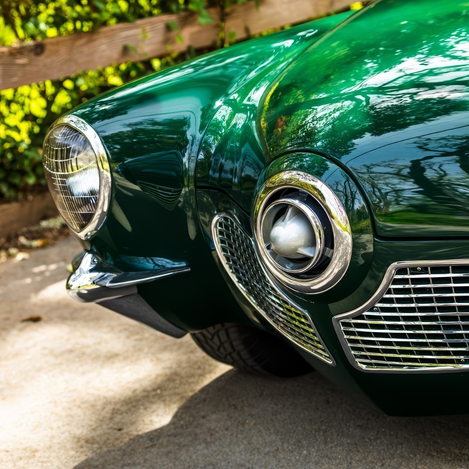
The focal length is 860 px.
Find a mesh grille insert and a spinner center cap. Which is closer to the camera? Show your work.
Mesh grille insert: at (263, 287), depth ≈ 122.1 cm
Spinner center cap: at (293, 235), depth ≈ 108.9 cm
Comparison: 108.9 < 122.1
Closer to the camera: spinner center cap
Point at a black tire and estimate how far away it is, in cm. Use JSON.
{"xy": [250, 350], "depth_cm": 147.3}
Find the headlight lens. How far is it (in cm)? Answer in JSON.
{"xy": [76, 175], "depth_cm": 132.1}
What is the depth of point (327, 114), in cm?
112.8
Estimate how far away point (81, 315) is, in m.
1.910
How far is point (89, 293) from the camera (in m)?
1.351
